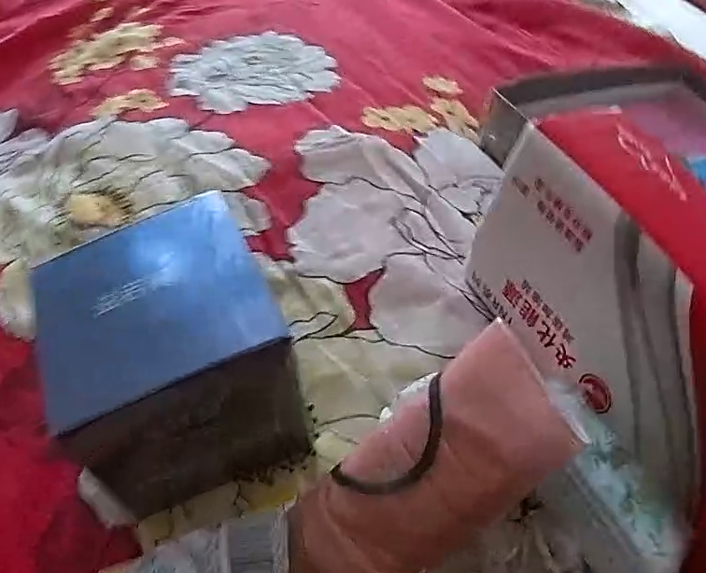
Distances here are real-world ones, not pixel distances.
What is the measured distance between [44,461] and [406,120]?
0.849 ft

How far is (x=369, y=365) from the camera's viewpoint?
22.1cm

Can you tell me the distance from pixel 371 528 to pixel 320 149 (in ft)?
0.651

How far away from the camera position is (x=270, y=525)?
16.3 centimetres

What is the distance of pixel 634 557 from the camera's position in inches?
5.38

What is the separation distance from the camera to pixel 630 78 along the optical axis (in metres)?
0.367

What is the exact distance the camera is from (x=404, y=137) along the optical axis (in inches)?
12.21

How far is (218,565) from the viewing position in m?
0.152

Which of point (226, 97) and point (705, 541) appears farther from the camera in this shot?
point (226, 97)

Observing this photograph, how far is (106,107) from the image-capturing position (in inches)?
13.13

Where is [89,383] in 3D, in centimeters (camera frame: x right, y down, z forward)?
(-7.5, 2.4, 14.9)

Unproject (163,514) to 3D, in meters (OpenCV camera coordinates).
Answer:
(-0.070, 0.080, 0.188)

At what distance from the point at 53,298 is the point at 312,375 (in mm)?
102

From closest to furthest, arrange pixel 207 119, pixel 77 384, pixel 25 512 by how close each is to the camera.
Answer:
pixel 77 384
pixel 25 512
pixel 207 119

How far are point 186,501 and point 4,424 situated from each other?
0.282 ft

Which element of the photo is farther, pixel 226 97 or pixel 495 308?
pixel 226 97

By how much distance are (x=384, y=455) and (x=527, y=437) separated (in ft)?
0.140

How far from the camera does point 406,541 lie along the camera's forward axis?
154 mm

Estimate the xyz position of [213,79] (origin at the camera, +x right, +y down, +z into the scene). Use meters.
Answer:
(-0.088, -0.140, 0.354)

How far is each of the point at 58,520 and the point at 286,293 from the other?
13.1 centimetres

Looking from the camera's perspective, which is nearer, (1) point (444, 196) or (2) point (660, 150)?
(2) point (660, 150)

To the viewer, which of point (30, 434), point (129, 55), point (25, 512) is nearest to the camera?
point (25, 512)

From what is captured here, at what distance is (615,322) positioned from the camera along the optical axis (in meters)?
0.179
